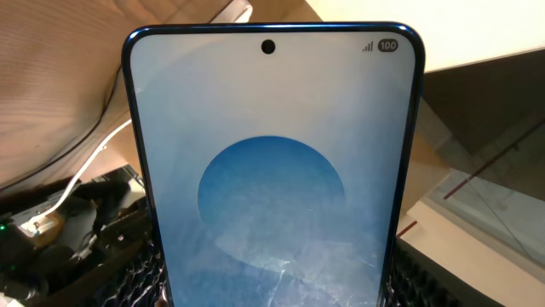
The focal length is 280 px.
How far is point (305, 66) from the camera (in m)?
0.071
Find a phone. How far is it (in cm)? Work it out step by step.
Position in the image: (273, 105)
Endpoints: (141, 165), (407, 165)
Apparent size = 407 - 141 = 266 px
Physical size ≈ 7.7 cm
Depth = focal length · physical size / apparent size = 280 · 7.7 / 266 = 8.1 cm
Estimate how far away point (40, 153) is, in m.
0.415
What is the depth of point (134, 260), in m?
0.075
